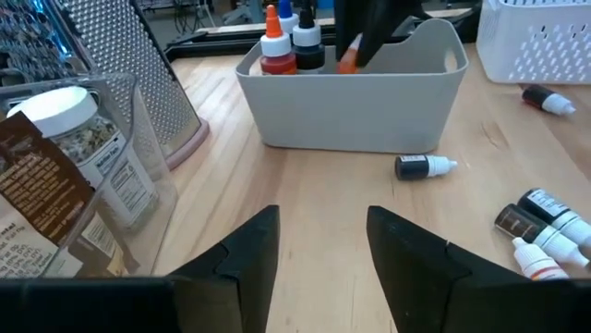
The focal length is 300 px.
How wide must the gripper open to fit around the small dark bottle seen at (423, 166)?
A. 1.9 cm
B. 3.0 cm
A.
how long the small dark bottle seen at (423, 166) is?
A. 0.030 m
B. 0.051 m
B.
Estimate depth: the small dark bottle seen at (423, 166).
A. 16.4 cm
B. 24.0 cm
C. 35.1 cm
B.
